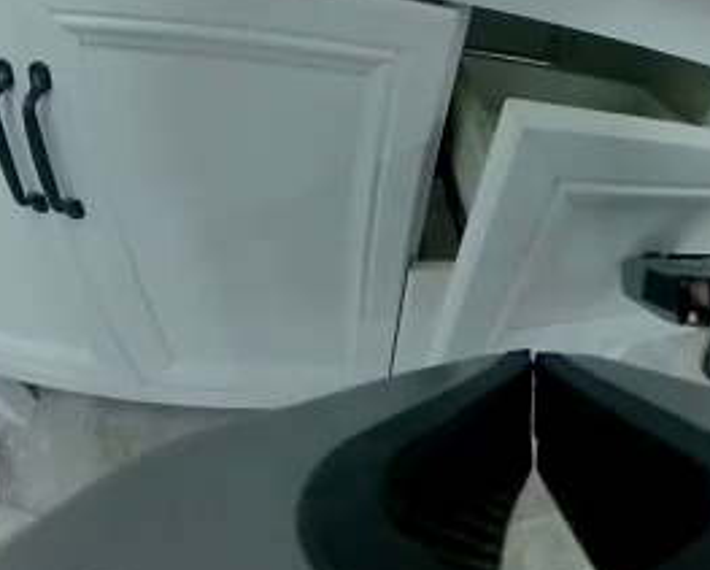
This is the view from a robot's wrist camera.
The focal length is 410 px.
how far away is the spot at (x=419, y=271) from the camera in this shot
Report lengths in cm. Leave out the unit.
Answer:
38.0
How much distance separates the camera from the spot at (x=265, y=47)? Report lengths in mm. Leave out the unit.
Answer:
233
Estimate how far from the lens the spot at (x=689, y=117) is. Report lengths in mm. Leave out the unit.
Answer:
302
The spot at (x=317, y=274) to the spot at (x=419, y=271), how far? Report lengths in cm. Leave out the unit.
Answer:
9.1
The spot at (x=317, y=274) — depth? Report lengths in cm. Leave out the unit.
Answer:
38.6
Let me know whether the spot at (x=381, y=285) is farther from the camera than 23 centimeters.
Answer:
yes
